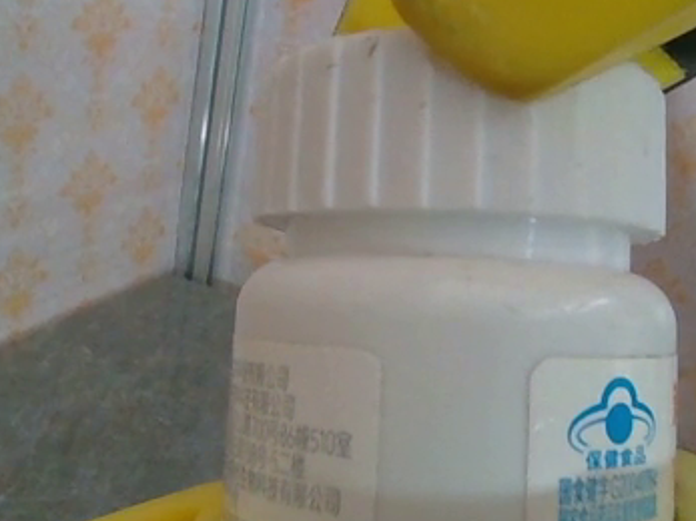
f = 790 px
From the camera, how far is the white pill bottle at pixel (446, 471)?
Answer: That's 2.3 inches.
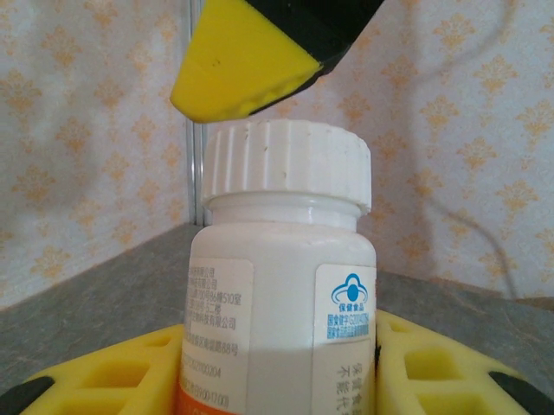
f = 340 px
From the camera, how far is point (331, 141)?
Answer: That's 2.7 inches.
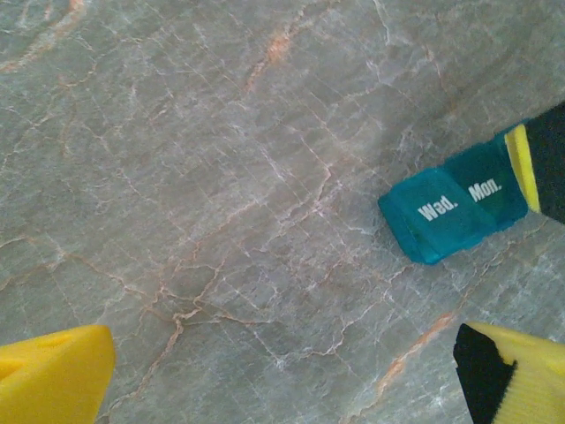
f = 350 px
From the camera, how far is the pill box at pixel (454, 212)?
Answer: That's 5.8 inches.
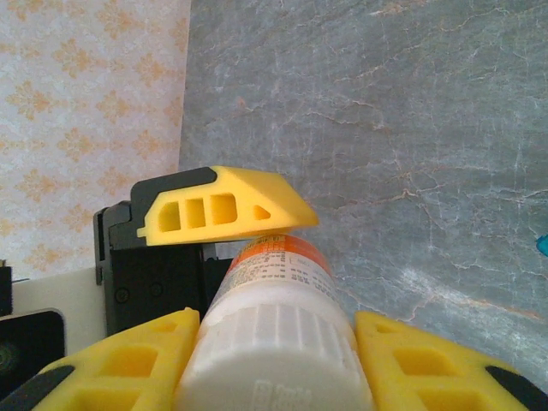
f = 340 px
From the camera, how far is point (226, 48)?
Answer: That's 19.0 inches.
